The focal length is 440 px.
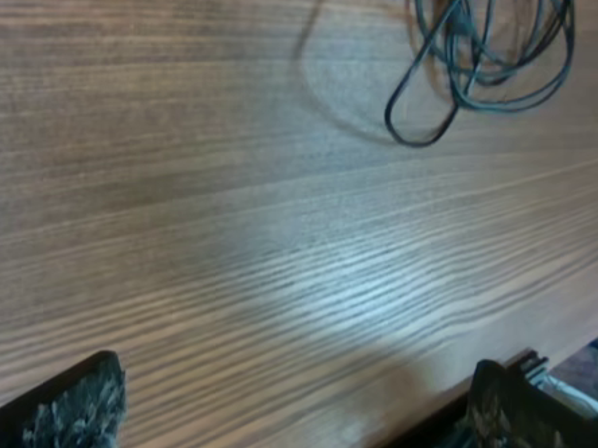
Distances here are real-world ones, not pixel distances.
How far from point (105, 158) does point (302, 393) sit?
21.0cm

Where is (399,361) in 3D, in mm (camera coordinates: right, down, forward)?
(84, 114, 363)

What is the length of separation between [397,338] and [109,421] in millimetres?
291

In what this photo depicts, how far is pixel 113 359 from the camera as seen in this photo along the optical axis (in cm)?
9.3

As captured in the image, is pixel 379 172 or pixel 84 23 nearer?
pixel 84 23

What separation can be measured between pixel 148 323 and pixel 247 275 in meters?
0.06

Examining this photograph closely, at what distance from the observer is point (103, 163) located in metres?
0.19

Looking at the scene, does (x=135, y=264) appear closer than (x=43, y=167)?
No

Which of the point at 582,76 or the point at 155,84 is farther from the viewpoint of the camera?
the point at 582,76

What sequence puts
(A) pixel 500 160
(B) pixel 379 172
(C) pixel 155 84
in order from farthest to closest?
(A) pixel 500 160
(B) pixel 379 172
(C) pixel 155 84

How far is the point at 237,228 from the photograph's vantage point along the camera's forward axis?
241mm

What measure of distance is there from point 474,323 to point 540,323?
0.14 metres

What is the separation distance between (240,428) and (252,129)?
196mm

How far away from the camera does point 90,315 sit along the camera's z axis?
21.2 cm

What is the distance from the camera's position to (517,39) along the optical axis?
317 mm

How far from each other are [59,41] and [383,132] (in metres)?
0.18

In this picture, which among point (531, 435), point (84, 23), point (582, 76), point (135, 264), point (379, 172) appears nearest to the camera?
point (531, 435)

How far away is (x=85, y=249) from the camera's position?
201 mm

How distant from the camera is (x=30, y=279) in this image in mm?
192

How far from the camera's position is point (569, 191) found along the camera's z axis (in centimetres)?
42.9

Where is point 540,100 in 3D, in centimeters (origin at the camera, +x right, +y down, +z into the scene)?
(20.0, -10.2, 35.6)

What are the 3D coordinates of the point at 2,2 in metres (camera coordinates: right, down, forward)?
(-0.108, -0.081, 0.158)

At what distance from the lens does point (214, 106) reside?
0.21 m
